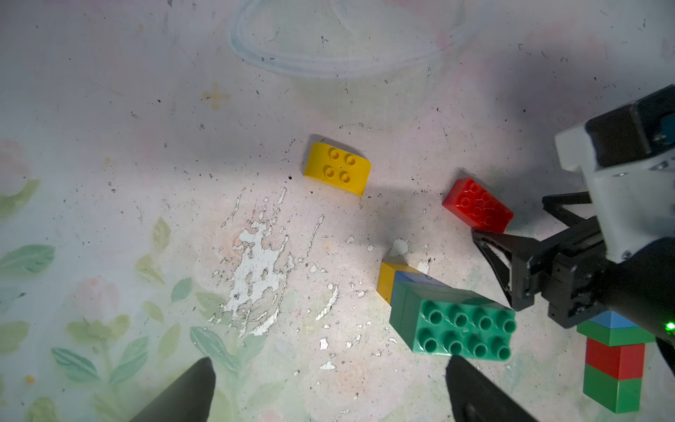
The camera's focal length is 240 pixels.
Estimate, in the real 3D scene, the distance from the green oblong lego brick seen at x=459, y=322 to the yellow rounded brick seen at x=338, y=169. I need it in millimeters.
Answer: roughly 149 mm
